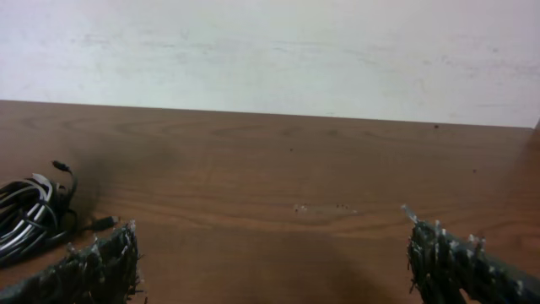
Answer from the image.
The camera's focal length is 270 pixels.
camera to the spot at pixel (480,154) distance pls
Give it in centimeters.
The camera is 49.7 centimeters from the spot at pixel (480,154).
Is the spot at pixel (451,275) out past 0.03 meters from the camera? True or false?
true
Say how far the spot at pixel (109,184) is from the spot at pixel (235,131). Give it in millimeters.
Roughly 238 millimeters in a straight line.
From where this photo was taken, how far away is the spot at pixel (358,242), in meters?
Maybe 0.309 meters.
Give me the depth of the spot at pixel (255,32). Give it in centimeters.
About 53.2 centimeters from the camera.
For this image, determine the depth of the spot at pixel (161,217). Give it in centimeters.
That's 33.0 centimeters.
